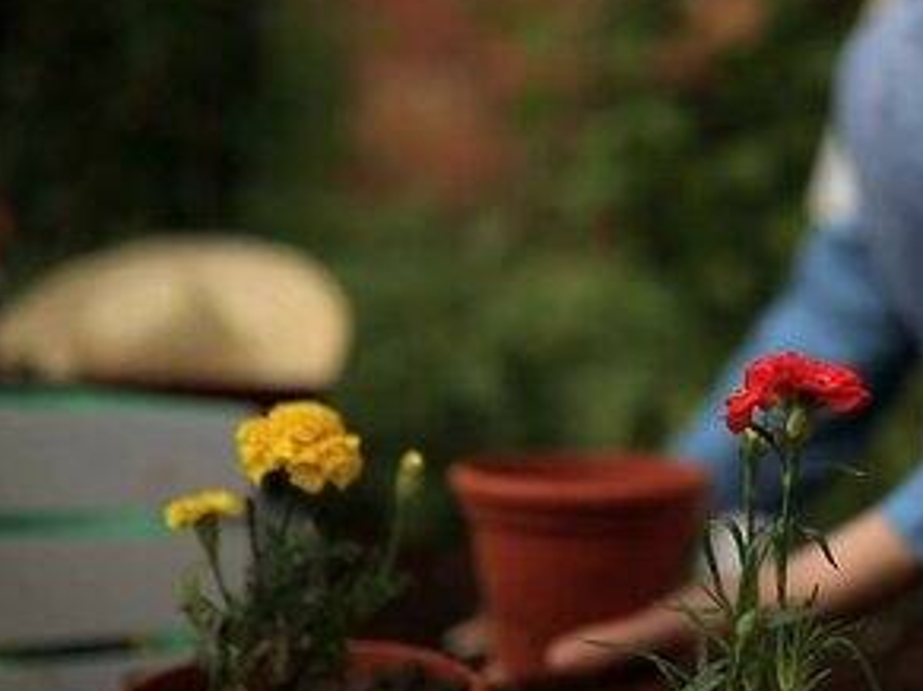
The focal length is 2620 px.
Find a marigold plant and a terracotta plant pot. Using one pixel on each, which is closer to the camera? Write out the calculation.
Marigold plant: at (287, 584), depth: about 121.0 cm
Terracotta plant pot: at (575, 543), depth: about 155.3 cm
Depths: 121.0 < 155.3
Answer: marigold plant
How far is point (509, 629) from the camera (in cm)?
158.5
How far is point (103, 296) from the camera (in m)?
1.903
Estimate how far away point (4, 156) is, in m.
2.101
